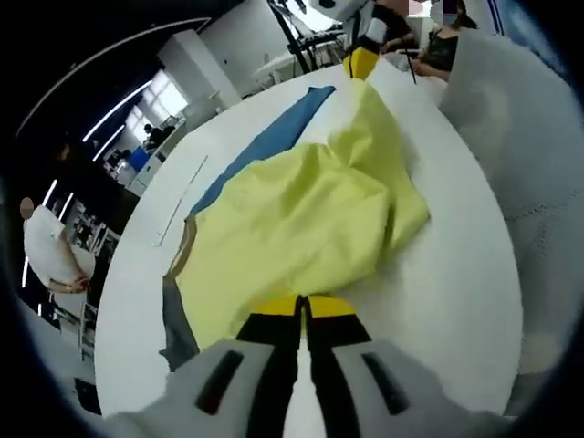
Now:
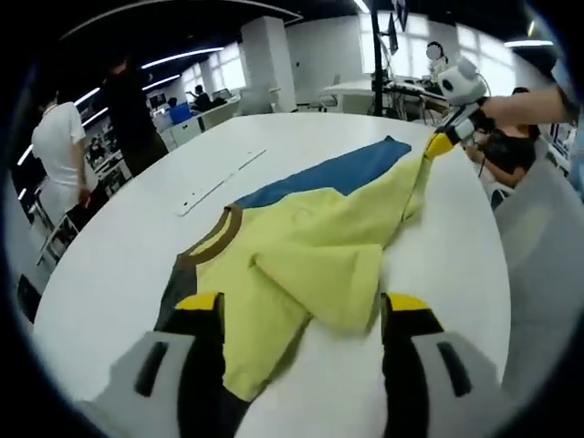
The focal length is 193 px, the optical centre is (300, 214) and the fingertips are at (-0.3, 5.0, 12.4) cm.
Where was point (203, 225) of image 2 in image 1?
[175, 244]
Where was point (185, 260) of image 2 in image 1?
[168, 278]
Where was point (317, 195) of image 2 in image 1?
[245, 173]
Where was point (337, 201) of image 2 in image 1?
[262, 169]
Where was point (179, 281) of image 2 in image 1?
[168, 297]
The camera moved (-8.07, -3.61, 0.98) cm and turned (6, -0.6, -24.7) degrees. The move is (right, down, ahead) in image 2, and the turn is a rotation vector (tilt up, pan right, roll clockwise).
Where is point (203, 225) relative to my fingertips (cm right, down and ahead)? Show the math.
In image 1: (175, 244)
Lens distortion: too large to triangulate
Estimated depth ≈ 30.1 cm
Right of the camera ≈ -16.7 cm
Down from the camera ≈ 2.0 cm
Offset = (right, down, depth) - fingertips = (-16.7, 2.0, 30.1) - (-0.3, 5.0, 12.4) = (-16.4, -3.0, 17.7) cm
If I closed now, would that point be between the fingertips? no
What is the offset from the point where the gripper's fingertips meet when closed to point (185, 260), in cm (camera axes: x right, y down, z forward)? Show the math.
In image 1: (168, 278)
Lens distortion: too large to triangulate
Estimated depth ≈ 23.2 cm
Right of the camera ≈ -16.2 cm
Down from the camera ≈ 6.5 cm
Offset = (right, down, depth) - fingertips = (-16.2, 6.5, 23.2) - (-0.3, 5.0, 12.4) = (-15.9, 1.5, 10.8) cm
If I closed now, would that point be between the fingertips? no
